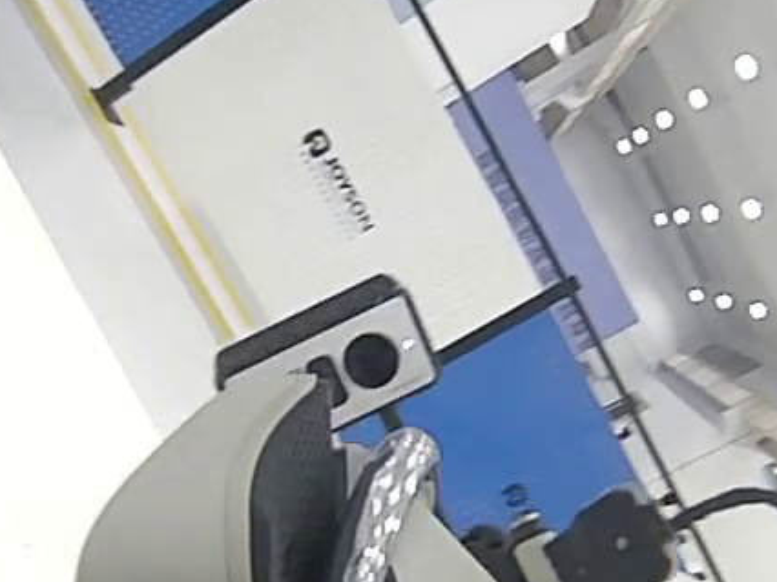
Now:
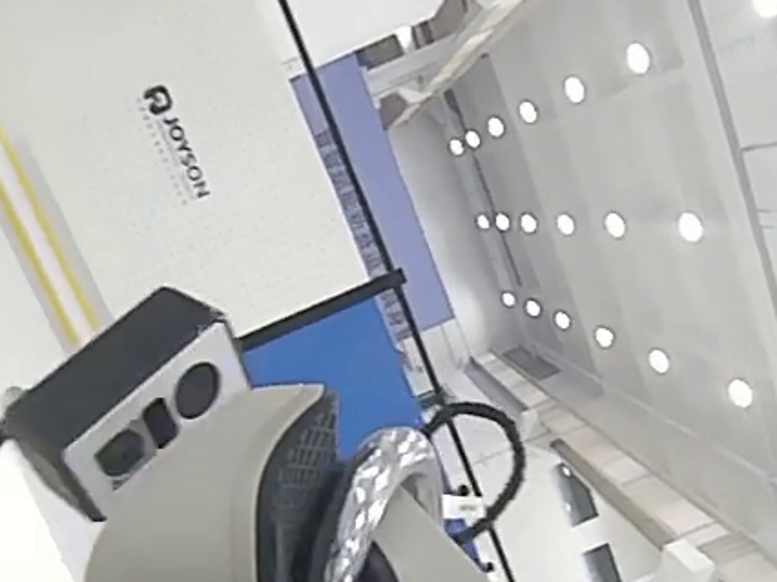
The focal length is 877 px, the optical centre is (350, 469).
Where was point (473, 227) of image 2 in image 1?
[650, 225]
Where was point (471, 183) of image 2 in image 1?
[643, 181]
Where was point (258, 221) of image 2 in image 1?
[425, 247]
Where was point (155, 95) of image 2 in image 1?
[314, 139]
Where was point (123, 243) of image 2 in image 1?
[296, 284]
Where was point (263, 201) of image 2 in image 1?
[427, 227]
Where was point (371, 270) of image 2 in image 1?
[543, 282]
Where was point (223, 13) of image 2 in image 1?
[373, 51]
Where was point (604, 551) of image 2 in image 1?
out of view
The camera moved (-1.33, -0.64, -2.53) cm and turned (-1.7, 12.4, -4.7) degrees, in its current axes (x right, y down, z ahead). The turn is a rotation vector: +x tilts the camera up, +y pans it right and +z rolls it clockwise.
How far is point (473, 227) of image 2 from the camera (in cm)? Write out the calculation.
In image 1: (650, 225)
Lens distortion: small
Corrected for the turn = (650, 225) rotated by (1.7, -12.4, 4.7) degrees = (470, 227)
Disparity in x = 470 - 473 = -3 px, too small to triangulate
Depth: about 830.1 cm
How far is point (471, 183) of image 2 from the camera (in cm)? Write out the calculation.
In image 1: (643, 181)
Lens distortion: small
Corrected for the turn = (643, 181) rotated by (1.7, -12.4, 4.7) degrees = (468, 183)
Disparity in x = 468 - 471 = -3 px, too small to triangulate
Depth: about 815.4 cm
